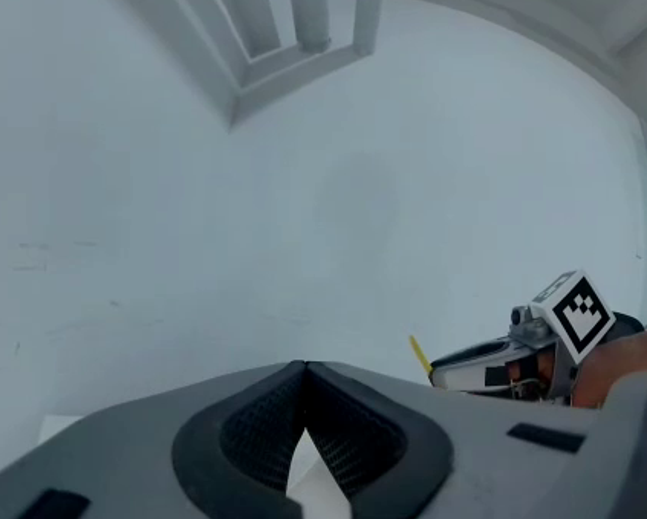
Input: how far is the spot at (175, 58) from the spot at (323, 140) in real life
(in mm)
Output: 541 millimetres
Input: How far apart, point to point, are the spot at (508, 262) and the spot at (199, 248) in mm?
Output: 1135 millimetres
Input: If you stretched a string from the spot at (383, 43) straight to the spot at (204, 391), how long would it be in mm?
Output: 1255 millimetres
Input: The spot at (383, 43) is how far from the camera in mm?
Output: 772 millimetres
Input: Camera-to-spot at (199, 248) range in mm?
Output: 745 millimetres
